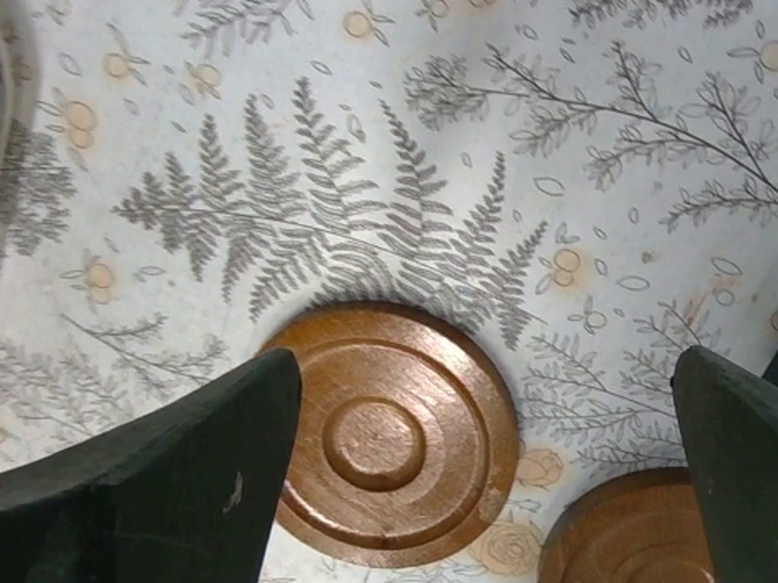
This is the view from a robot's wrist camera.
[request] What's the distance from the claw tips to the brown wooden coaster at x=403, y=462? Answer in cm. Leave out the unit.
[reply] 13.9
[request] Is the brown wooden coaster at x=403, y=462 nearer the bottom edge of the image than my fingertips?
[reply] yes
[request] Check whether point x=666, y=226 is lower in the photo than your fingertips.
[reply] no
